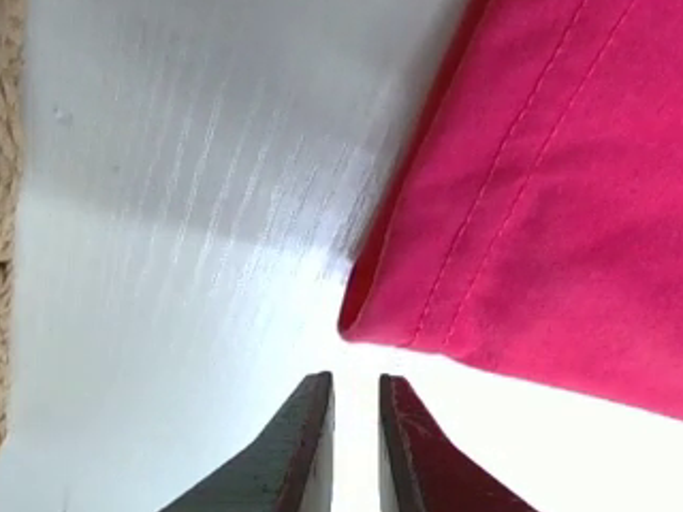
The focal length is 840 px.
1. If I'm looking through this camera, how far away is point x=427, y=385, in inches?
The camera is 7.8 in from point x=427, y=385.
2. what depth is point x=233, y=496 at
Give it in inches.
3.4 in from the camera.
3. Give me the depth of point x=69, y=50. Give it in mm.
About 148 mm from the camera.
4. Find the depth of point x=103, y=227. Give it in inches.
It's roughly 6.9 in from the lens.
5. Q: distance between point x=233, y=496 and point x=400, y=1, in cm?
Looks like 8.6 cm.
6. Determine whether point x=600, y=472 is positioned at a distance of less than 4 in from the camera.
no
